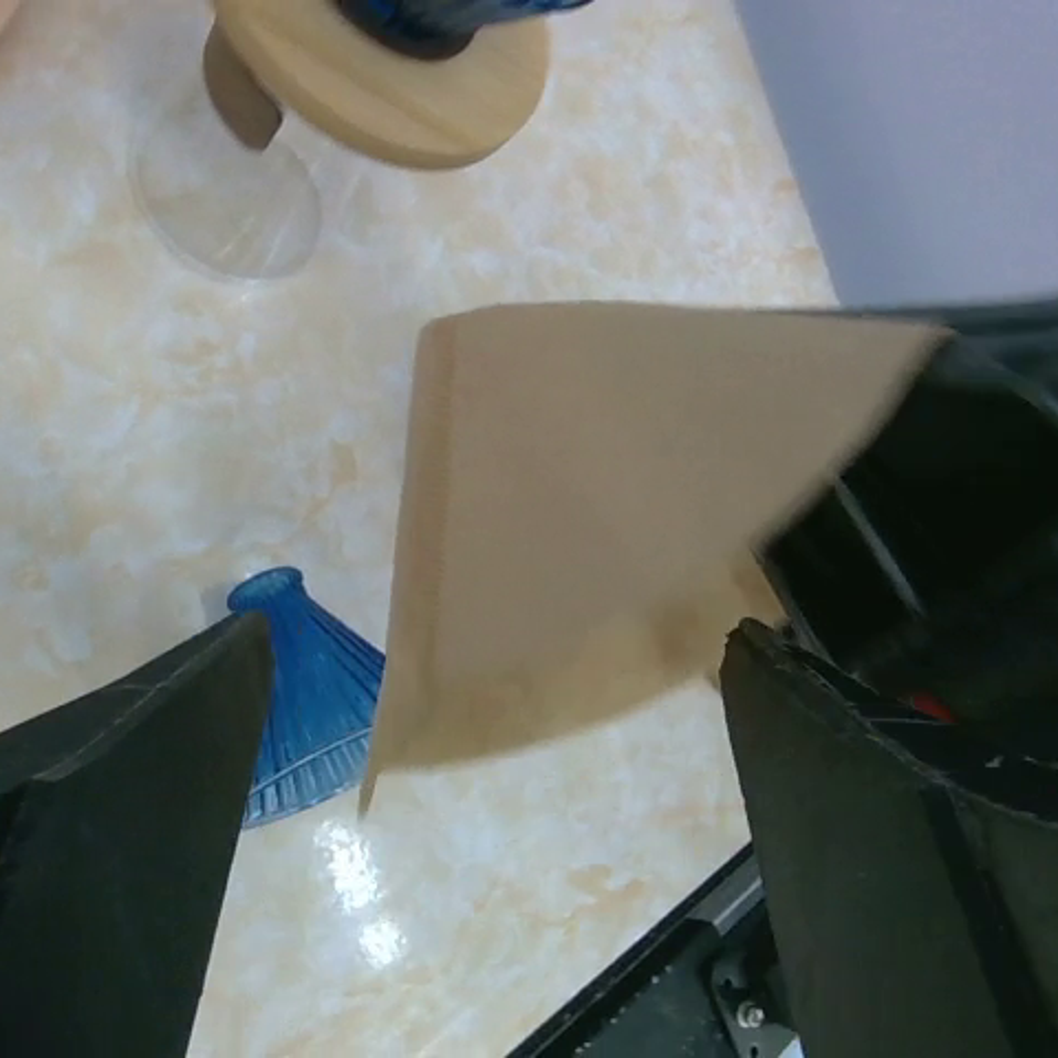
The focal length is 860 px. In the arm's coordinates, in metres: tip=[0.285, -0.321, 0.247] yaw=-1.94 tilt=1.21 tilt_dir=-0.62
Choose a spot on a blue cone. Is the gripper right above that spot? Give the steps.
Blue cone: pixel (329, 671)
Where the gripper would land: (172, 707)
Gap right in the image ≈ 0.048 m
Gap up in the image ≈ 0.013 m
Image right, in the arm's axes = (cos(yaw), sin(yaw)) = (cos(-1.94), sin(-1.94)) = (-0.361, -0.933)
Image up, in the arm's axes = (-sin(yaw), cos(yaw)) = (0.933, -0.361)
Move = gap right × image right + gap up × image up = 0.048 × (-0.361, -0.933) + 0.013 × (0.933, -0.361) = (-0.005, -0.049) m
New position = tip + move = (0.285, -0.321) + (-0.005, -0.049) = (0.280, -0.370) m
Distance to move = √((-0.005)² + (-0.049)²) = 0.049 m
Lined up (within 0.02 m)? 0.049 ≥ 0.02, so no
